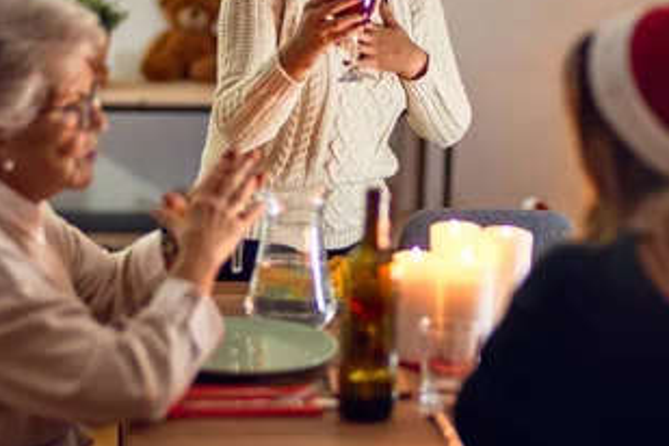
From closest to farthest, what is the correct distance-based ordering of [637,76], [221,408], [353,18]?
[637,76]
[221,408]
[353,18]

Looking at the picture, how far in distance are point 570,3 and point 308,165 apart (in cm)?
241

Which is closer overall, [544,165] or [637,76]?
[637,76]

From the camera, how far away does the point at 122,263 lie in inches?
97.3

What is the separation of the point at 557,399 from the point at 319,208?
2.07 feet

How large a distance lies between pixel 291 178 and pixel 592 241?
3.97 feet

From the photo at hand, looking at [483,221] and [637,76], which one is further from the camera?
[483,221]

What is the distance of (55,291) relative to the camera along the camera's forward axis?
2.10 metres

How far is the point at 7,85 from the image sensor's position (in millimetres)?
2125

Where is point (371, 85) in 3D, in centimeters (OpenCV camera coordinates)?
(6, -24, 303)

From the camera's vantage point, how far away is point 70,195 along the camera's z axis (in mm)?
5124

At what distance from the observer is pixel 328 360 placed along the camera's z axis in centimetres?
235

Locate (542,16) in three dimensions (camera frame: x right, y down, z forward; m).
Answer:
(0.63, -0.63, 5.23)

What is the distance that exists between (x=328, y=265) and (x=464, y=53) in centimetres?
265

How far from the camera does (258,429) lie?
2.14 metres

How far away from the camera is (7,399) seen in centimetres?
205

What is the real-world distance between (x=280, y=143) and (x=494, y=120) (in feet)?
7.73

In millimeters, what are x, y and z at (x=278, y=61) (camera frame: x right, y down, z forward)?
(-93, -265, 2835)

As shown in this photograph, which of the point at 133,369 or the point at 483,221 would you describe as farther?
the point at 483,221

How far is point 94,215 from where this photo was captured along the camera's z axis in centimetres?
500

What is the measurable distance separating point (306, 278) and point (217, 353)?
0.22 m

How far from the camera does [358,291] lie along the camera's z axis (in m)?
2.22

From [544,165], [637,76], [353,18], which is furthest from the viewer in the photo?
[544,165]
